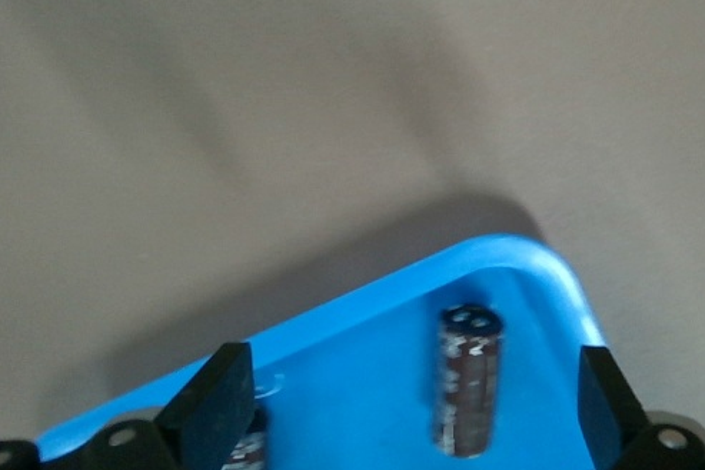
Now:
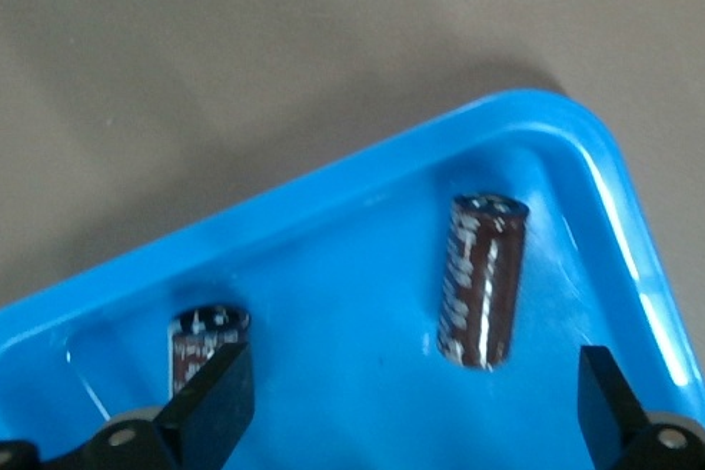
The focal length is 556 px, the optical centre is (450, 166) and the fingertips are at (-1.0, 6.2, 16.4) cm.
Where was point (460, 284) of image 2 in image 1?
[448, 389]
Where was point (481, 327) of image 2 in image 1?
[467, 424]
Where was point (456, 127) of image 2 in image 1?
[445, 264]
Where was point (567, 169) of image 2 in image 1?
[539, 290]
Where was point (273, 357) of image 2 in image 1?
[292, 444]
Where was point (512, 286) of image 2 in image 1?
[493, 389]
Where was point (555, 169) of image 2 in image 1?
[529, 290]
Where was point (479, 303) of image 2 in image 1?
[465, 404]
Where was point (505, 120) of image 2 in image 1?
[485, 258]
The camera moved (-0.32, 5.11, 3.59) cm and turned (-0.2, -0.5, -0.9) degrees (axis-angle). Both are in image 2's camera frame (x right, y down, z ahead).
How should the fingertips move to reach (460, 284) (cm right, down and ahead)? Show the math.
Match in image 1: (448, 389)
Lens distortion: small
With the camera's turn undone = (448, 389) rotated by (0.2, 0.5, 0.9) degrees = (449, 387)
Parallax in y = 387 − 284 = 103 px
Pixels from centre = 387 − 166 = 221 px
Depth = (focal length × move down − pixels from centre × move ahead) / parallax = (556 × 5.11 − 221 × 3.59) / 103 = (2841.16 − 793.39) / 103 = 2047.77 / 103 = 19.9 cm
Right of the camera = (x − centre x) × depth / focal length = (460 − 450) × 19.9 / 556 = 0.4 cm
Down from the camera = (y − centre y) × depth / focal length = (284 − 166) × 19.9 / 556 = 4.2 cm
Offset = (right, down, depth) − fingertips = (0.4, 4.2, 19.9) − (-1.0, 6.2, 16.4) = (1.4, -2.0, 3.5) cm
Would closing now pinch that exact spot? no
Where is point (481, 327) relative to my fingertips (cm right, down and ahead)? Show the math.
Match in image 1: (467, 424)
Lens distortion: small
With the camera's turn undone = (467, 424) rotated by (0.2, 0.5, 0.9) degrees = (468, 422)
Parallax in y = 422 − 327 = 95 px
Pixels from centre = 422 − 166 = 256 px
Depth = (focal length × move down − pixels from centre × move ahead) / parallax = (556 × 5.11 − 256 × 3.59) / 95 = (2841.16 − 919.04) / 95 = 1922.12 / 95 = 20.2 cm
Right of the camera = (x − centre x) × depth / focal length = (481 − 450) × 20.2 / 556 = 1.1 cm
Down from the camera = (y − centre y) × depth / focal length = (327 − 166) × 20.2 / 556 = 5.8 cm
Offset = (right, down, depth) − fingertips = (1.1, 5.8, 20.2) − (-1.0, 6.2, 16.4) = (2.1, -0.4, 3.8) cm
Would closing now pinch that exact spot? no
